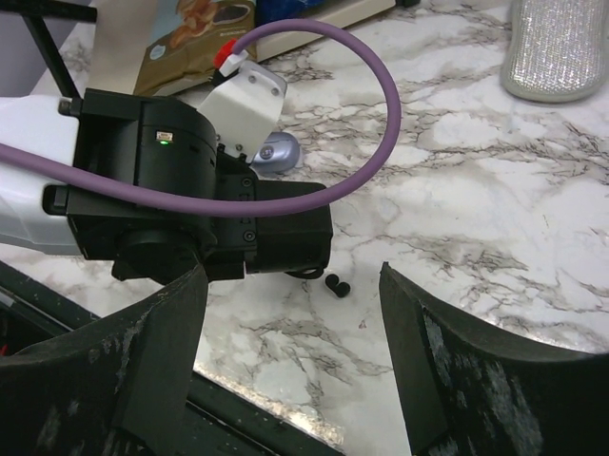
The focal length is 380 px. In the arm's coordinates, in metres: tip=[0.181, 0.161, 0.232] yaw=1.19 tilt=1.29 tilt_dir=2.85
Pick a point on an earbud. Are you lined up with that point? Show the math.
Earbud: at (341, 289)
Where the gripper would land if lowered straight down: (371, 340)
Gap right in the picture ≈ -0.023 m
Gap up in the picture ≈ 0.048 m
Picture right, in the arm's axes = (cos(yaw), sin(yaw)) = (cos(1.19), sin(1.19)) = (0.372, 0.928)
Picture up, in the arm's axes = (-sin(yaw), cos(yaw)) = (-0.928, 0.372)
Move = gap right × picture right + gap up × picture up = -0.023 × (0.372, 0.928) + 0.048 × (-0.928, 0.372) = (-0.053, -0.003) m
Target = tip + move = (0.181, 0.161) + (-0.053, -0.003) = (0.128, 0.158) m
Length of the move = √((-0.053)² + (-0.003)²) = 0.053 m
Lined up (within 0.02 m)? 0.053 ≥ 0.02, so no
